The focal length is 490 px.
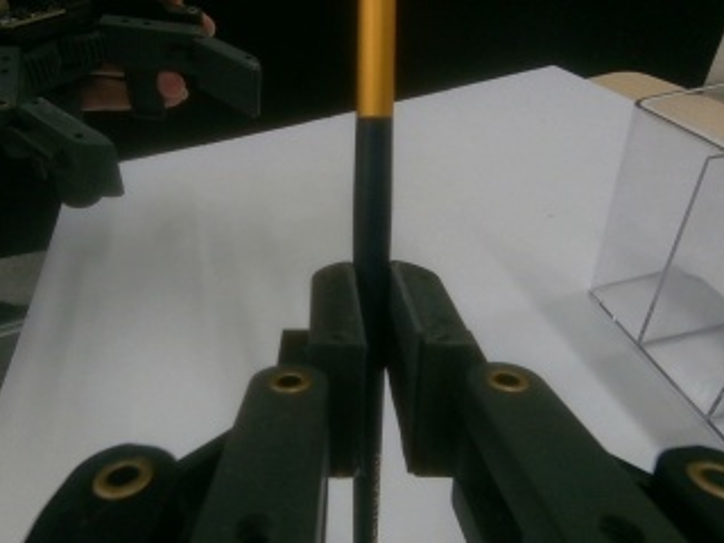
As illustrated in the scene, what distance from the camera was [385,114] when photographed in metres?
0.080

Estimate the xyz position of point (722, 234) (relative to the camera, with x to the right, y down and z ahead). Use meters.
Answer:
(0.121, -0.013, 0.173)

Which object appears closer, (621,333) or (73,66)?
(73,66)

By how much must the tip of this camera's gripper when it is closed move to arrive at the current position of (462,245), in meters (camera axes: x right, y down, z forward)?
(0.059, -0.022, 0.188)

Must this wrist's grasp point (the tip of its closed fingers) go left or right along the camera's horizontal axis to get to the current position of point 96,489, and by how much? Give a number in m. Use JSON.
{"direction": "left", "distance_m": 0.029}

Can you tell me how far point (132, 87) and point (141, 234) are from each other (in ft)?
0.454

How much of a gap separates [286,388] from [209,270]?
25.5 centimetres

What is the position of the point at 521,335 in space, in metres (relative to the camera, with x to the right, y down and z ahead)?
(0.076, 0.031, 0.243)

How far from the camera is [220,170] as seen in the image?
16.01 inches

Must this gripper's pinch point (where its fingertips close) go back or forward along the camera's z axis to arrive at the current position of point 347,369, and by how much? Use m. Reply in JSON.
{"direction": "back", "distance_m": 0.041}

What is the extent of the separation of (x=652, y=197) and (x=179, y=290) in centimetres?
24.6

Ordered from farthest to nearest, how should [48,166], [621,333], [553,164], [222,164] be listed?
[222,164]
[553,164]
[621,333]
[48,166]

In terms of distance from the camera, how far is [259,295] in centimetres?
28.4

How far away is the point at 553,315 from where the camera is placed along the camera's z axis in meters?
0.252

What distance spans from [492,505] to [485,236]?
256 mm

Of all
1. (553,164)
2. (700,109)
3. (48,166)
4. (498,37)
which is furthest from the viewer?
(498,37)

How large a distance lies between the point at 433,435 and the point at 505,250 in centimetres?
23.4

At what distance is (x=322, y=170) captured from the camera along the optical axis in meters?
0.390

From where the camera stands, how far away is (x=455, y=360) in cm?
7.3

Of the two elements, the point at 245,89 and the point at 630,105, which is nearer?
the point at 245,89

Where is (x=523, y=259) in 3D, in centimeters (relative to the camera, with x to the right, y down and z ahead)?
(9.2, -0.7, 28.8)

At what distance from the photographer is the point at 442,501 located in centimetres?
18.4

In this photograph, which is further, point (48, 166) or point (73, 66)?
point (73, 66)

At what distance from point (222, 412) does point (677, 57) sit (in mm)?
1321

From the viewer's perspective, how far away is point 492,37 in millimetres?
964

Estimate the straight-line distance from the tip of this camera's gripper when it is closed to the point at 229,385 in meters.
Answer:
0.146

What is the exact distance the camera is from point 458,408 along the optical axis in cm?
7.2
